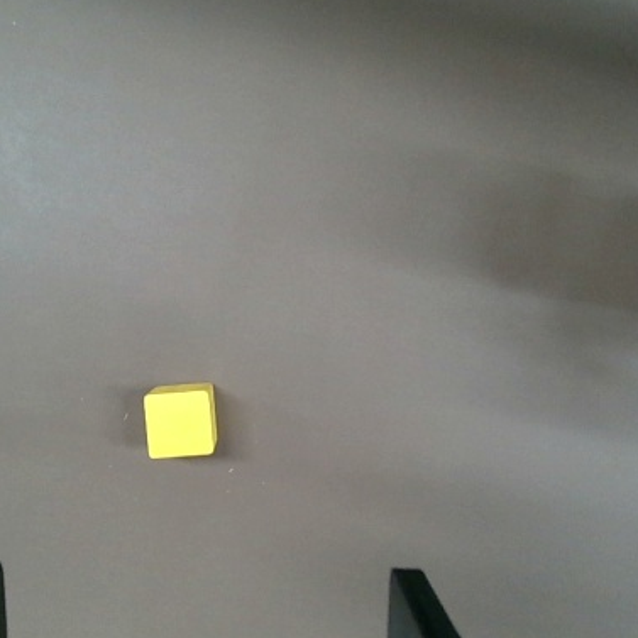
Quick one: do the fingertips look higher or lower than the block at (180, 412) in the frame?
The fingertips are lower in the frame.
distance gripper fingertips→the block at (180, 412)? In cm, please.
The Euclidean distance from the gripper fingertips to the block at (180, 412) is 33.2 centimetres.
